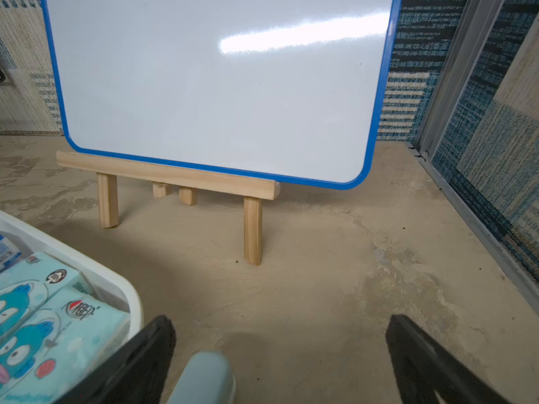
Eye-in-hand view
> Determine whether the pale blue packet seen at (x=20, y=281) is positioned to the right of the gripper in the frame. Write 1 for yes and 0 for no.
0
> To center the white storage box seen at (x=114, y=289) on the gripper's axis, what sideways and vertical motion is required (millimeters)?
left by 113 millimeters / down by 31 millimeters
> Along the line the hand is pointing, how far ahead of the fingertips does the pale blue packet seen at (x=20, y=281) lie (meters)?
around 0.056 meters
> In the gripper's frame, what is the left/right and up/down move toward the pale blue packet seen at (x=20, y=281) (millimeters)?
left by 186 millimeters / down by 32 millimeters
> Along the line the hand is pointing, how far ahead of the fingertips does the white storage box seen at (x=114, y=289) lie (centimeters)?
around 4.8 centimeters
